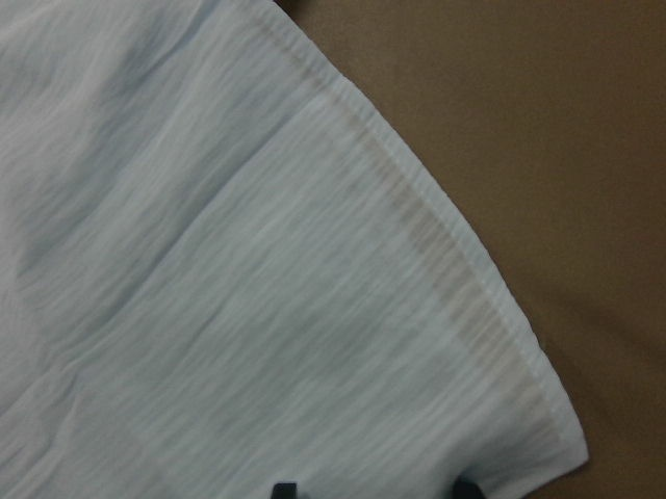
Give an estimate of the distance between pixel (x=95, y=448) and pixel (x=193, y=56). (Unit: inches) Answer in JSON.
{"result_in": 6.4}
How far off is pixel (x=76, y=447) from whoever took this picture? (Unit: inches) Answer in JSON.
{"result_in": 7.2}
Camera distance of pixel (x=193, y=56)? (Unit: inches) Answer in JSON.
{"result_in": 8.1}
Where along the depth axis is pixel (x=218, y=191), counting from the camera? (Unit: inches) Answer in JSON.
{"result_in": 7.5}
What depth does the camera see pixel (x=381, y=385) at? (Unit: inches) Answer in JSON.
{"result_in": 6.3}
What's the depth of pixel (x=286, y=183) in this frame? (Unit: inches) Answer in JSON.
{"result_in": 7.2}
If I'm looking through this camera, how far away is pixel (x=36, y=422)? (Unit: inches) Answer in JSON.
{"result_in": 7.4}
